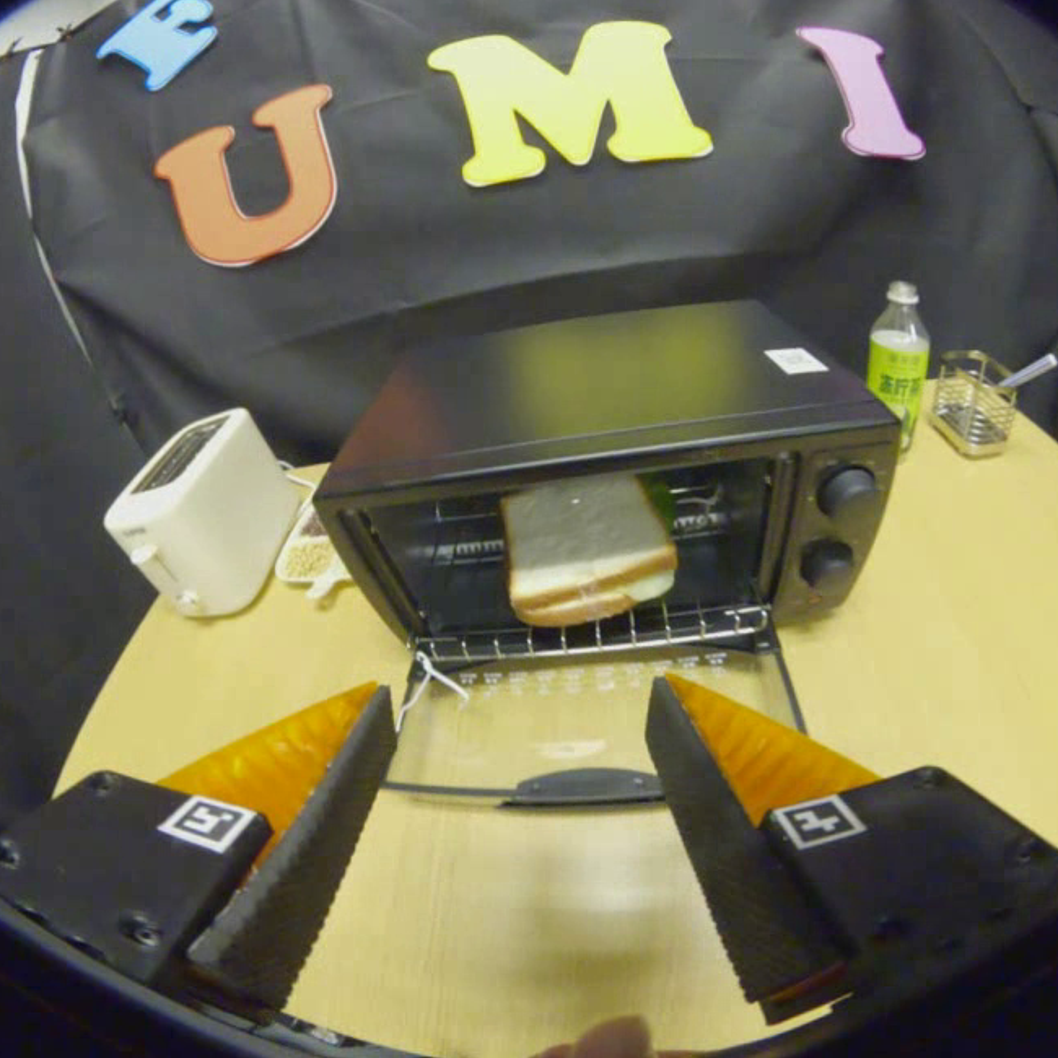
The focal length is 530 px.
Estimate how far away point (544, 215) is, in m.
0.607
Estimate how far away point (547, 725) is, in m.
0.325
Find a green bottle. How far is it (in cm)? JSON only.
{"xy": [896, 370], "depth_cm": 38.8}
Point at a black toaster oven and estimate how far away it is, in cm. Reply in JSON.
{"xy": [694, 399], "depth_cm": 26.9}
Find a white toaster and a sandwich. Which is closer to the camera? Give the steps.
White toaster: pixel (202, 513), depth ≈ 43.4 cm
Sandwich: pixel (585, 524), depth ≈ 32.9 cm
Comparison: 32.9 < 43.4
Closer to the camera: sandwich
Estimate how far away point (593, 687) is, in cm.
34.3
